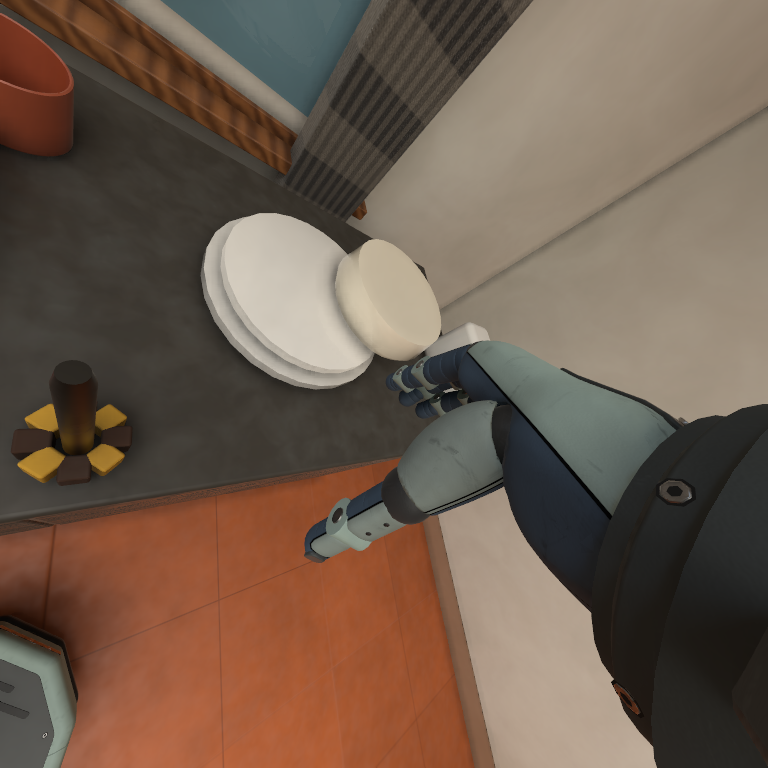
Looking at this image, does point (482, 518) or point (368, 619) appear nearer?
point (368, 619)

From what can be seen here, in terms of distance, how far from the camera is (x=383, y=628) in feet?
4.712

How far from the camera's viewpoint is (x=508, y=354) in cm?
9.6

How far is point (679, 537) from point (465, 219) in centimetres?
139.0

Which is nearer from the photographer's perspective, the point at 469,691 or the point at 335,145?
the point at 335,145

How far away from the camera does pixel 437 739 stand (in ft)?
4.710

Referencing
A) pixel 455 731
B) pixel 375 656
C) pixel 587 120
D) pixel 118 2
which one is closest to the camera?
pixel 118 2

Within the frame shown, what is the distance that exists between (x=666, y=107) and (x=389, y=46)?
0.972 meters

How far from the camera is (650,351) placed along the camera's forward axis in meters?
1.149

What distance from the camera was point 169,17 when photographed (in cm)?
56.5

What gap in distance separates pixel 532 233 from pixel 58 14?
152.1 cm

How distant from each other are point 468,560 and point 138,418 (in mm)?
1769

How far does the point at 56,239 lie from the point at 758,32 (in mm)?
1664

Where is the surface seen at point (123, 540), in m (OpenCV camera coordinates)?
(-0.838, 0.504, 0.930)

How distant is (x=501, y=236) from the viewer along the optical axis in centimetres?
133.7

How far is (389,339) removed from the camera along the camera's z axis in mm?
578

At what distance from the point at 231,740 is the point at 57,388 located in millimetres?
1427

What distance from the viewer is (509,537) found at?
1.483 metres

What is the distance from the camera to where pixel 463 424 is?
0.079 m

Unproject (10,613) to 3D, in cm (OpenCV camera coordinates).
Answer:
(-96.8, 59.5, 74.9)

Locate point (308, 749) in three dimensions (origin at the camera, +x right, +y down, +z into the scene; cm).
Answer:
(-28.1, 135.9, 107.5)

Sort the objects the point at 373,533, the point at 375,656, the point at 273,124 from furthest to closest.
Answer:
the point at 375,656 → the point at 273,124 → the point at 373,533

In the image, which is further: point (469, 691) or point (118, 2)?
point (469, 691)
